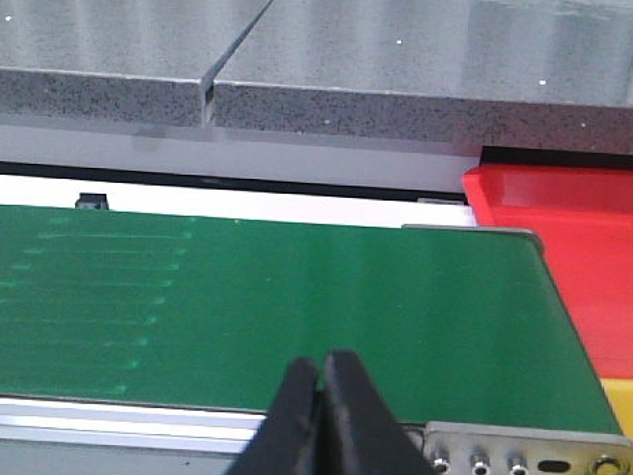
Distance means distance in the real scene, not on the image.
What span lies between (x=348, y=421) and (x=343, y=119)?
44.7cm

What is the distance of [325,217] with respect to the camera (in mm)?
534

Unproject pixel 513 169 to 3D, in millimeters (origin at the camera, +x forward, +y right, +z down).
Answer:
(538, 158, -54)

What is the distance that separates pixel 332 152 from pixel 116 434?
1.109ft

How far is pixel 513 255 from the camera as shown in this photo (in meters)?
0.358

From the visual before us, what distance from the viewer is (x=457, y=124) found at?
51.6 centimetres

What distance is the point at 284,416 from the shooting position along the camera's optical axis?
0.298 feet

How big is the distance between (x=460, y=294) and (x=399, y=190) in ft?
0.822

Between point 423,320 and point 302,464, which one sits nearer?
point 302,464

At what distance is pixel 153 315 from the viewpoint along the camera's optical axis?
11.90 inches

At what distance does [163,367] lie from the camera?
273 mm

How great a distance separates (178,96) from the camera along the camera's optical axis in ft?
1.699

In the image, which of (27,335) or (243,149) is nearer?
(27,335)

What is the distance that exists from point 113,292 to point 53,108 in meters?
0.276

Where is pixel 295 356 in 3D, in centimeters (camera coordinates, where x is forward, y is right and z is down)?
(28.3, -0.9, 5.0)

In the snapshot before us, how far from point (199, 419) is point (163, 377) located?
0.085 ft

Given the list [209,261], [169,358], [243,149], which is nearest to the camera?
[169,358]

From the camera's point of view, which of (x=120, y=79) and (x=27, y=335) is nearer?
(x=27, y=335)

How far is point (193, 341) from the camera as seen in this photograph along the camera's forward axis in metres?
0.288

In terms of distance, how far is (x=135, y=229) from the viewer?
1.200 feet

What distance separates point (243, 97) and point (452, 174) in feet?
0.594

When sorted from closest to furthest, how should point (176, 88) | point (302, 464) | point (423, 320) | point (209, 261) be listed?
point (302, 464) → point (423, 320) → point (209, 261) → point (176, 88)

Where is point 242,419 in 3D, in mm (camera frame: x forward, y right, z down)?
(254, -28, 68)
